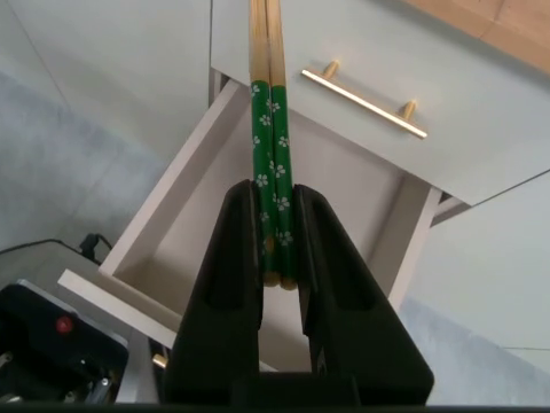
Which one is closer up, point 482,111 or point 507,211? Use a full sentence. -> Between point 482,111 and point 507,211, the one more in the foreground is point 482,111.
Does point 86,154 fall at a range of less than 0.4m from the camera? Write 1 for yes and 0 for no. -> 0
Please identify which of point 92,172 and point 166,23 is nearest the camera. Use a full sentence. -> Checking point 92,172 against point 166,23, the one with less depth is point 166,23.
